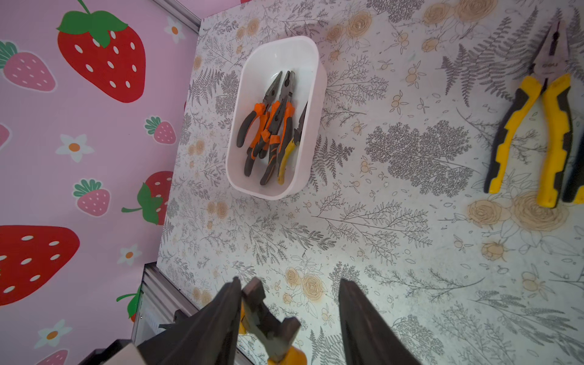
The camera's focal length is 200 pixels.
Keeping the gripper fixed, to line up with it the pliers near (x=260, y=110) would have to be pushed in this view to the right.
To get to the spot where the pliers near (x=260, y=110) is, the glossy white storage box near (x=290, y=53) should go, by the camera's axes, 5.9cm to the left, 8.8cm down and 2.8cm forward.
